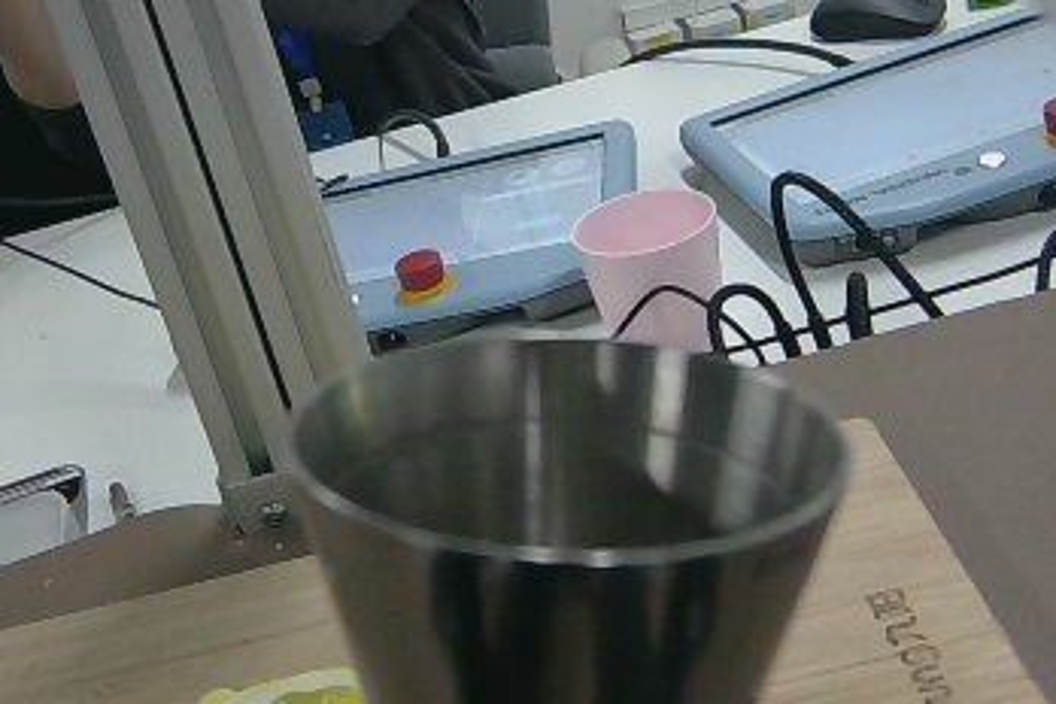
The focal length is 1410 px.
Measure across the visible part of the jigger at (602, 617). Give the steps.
Actual size ≈ 3.3 cm
Edge pixels: (341, 617), (793, 617)
Size in the image = 793 − 341 = 452 px
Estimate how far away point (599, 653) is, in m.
0.095
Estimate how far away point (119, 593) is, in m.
0.504
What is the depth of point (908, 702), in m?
0.350
